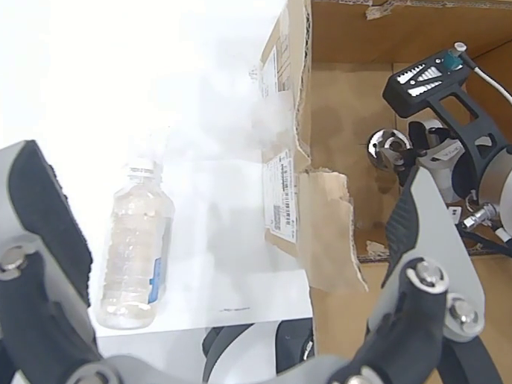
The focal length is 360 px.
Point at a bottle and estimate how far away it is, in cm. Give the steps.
Location: (140, 230)
Opposite edges: (126, 329), (151, 161)
Size in pixels = sqrt((151 - 126)**2 + (329 - 161)**2) = 170 px
Actual size ~ 18.0 cm
Depth = focal length * actual size / size in pixels = 360 * 18.0 / 170 = 38.1 cm
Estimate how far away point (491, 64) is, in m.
0.460
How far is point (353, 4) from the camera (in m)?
0.319
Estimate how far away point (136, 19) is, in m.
0.424
